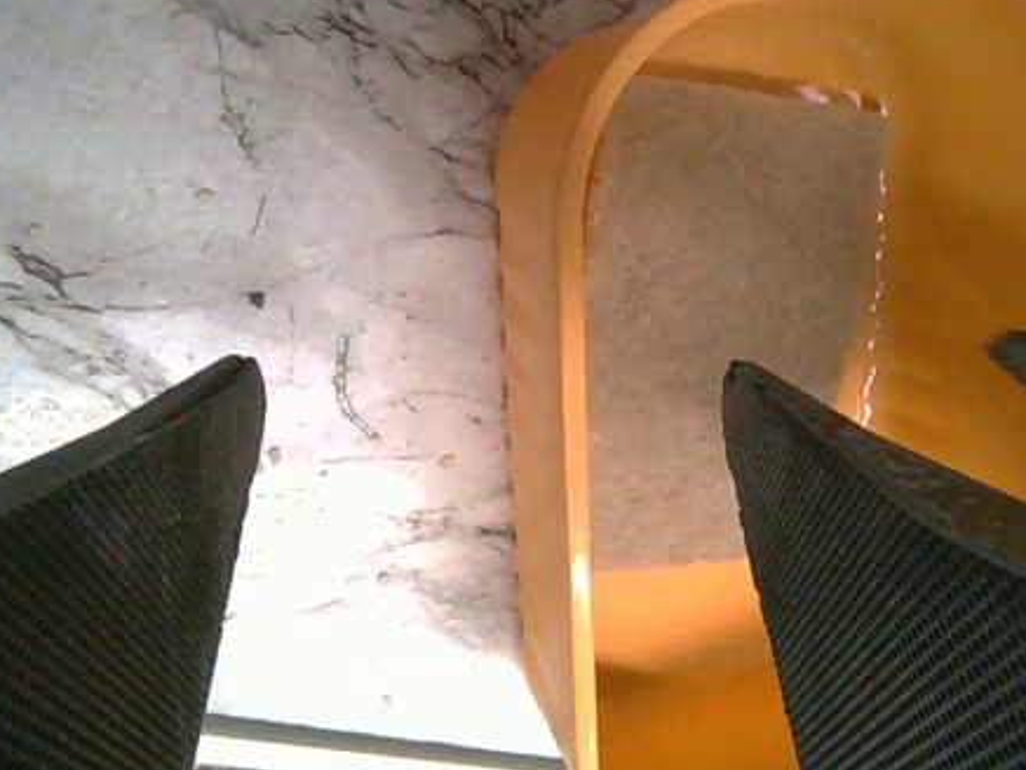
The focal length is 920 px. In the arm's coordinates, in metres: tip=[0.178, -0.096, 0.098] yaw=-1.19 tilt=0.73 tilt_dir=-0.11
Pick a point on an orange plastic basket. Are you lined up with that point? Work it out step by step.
Orange plastic basket: pixel (649, 660)
Where the gripper would land if lowered straight down: (327, 249)
Gap right in the picture ~ 0.102 m
Gap up in the picture ~ -0.152 m
Picture right, in the arm's axes = (cos(yaw), sin(yaw)) = (cos(-1.19), sin(-1.19)) = (0.372, -0.928)
Picture up, in the arm's axes = (-sin(yaw), cos(yaw)) = (0.928, 0.372)
Move = gap right * picture right + gap up * picture up = 0.102 * (0.372, -0.928) + (-0.152) * (0.928, 0.372) = (-0.103, -0.151) m
New position = tip + move = (0.178, -0.096) + (-0.103, -0.151) = (0.075, -0.247) m
Distance to move = sqrt((-0.103)**2 + (-0.151)**2) = 0.183 m
Lined up (within 0.02 m)? 0.183 >= 0.02, so no
